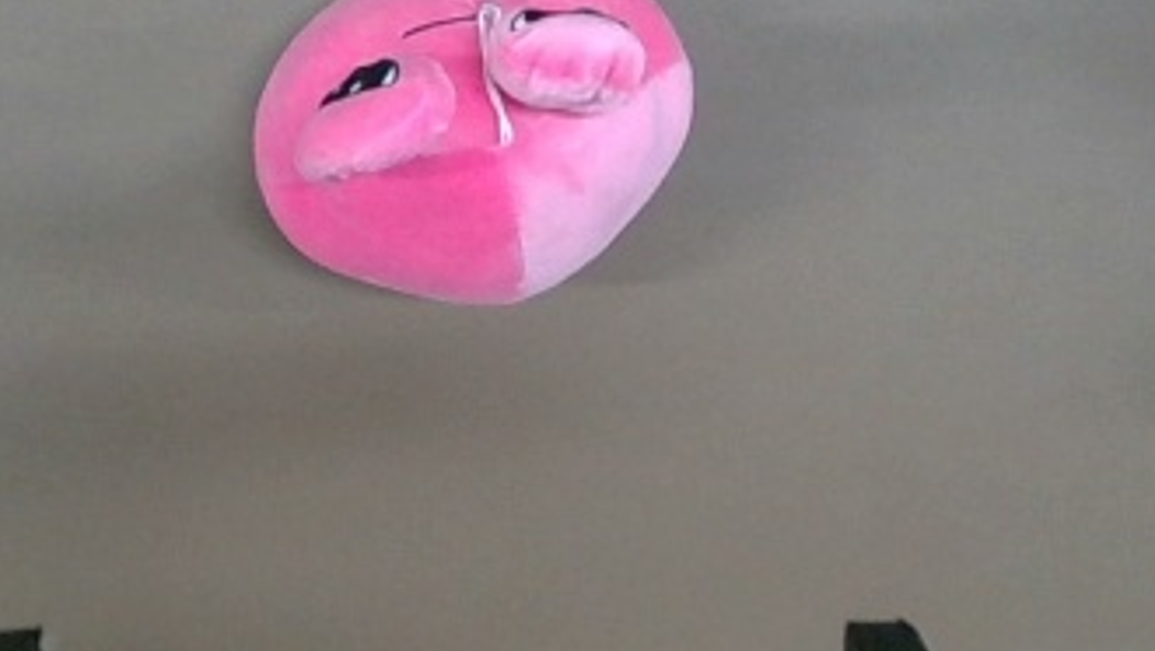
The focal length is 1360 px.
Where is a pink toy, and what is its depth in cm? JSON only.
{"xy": [477, 120], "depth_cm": 57.2}
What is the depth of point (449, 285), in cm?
62.4
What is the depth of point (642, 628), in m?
0.69
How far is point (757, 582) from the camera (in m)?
0.69
